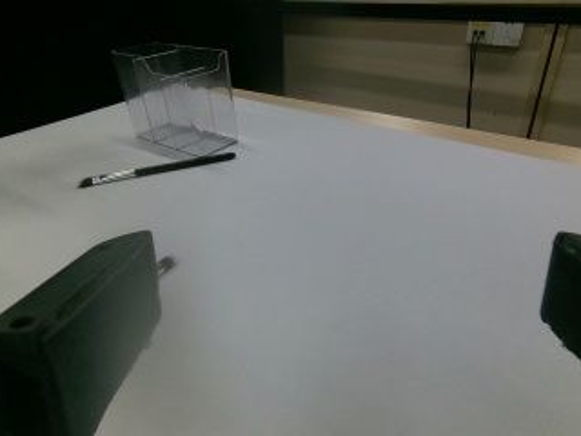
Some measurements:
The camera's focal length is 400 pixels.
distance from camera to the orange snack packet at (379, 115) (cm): orange snack packet not visible
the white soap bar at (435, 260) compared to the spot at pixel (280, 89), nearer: white soap bar not visible
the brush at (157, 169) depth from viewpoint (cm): 41.0
